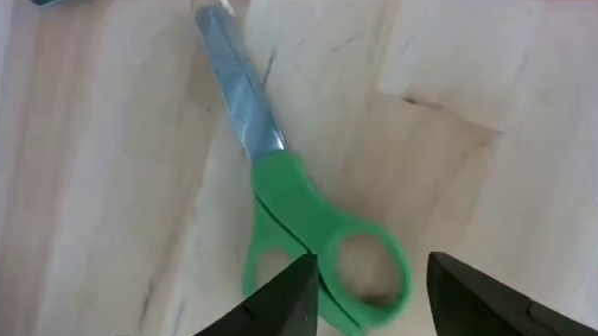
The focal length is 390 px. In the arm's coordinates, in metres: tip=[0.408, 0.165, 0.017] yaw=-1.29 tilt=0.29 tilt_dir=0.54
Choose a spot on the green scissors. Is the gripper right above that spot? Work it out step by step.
Green scissors: pixel (301, 224)
Where the gripper would land: (379, 257)
Gap right in the picture ≈ -0.025 m
Gap up in the picture ≈ 0.011 m
Picture right, in the arm's axes = (cos(yaw), sin(yaw)) = (cos(-1.29), sin(-1.29)) = (0.277, -0.961)
Picture up, in the arm's axes = (-sin(yaw), cos(yaw)) = (0.961, 0.277)
Move = gap right · picture right + gap up · picture up = -0.025 · (0.277, -0.961) + 0.011 · (0.961, 0.277) = (0.004, 0.027) m
Goal = tip + move = (0.408, 0.165) + (0.004, 0.027) = (0.412, 0.192) m
Length of the move = √(0.004² + 0.027²) = 0.027 m
Lined up (within 0.02 m)? 0.027 ≥ 0.02, so no
